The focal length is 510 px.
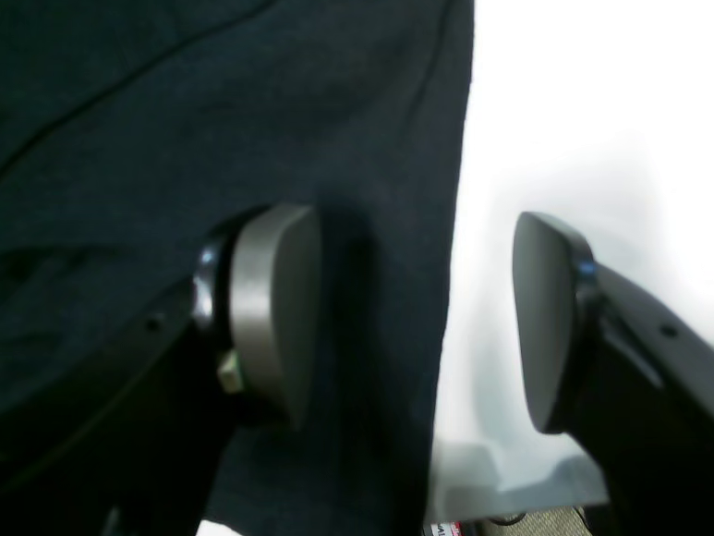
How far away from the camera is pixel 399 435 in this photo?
14.1cm

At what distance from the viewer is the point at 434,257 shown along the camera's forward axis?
13.9cm

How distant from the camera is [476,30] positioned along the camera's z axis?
0.443 ft

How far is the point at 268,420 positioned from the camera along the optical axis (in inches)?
3.73

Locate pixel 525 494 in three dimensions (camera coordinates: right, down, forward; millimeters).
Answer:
(47, 63, 133)

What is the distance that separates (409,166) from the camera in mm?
140

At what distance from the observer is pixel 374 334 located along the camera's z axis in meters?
0.143

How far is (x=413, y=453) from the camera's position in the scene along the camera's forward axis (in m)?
0.140

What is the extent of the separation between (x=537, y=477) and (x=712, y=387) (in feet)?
0.277

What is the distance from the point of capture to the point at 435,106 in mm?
139

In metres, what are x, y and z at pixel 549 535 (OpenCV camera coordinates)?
(0.323, 0.449, 0.799)

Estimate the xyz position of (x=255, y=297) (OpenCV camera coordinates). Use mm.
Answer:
(-16, 5, 86)

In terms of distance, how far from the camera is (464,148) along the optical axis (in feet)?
0.452
